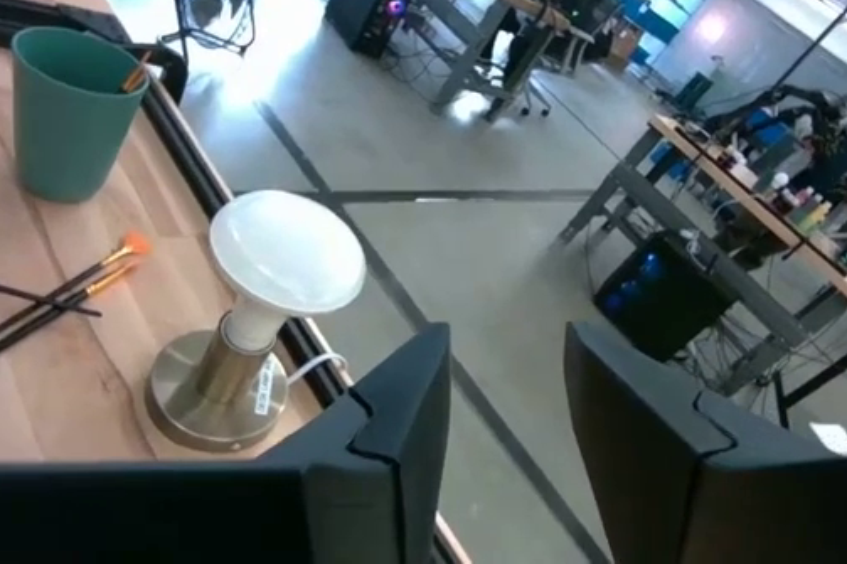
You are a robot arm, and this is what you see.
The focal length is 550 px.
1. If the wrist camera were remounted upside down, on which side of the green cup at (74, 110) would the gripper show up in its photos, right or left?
left
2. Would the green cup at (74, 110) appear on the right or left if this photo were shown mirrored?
right
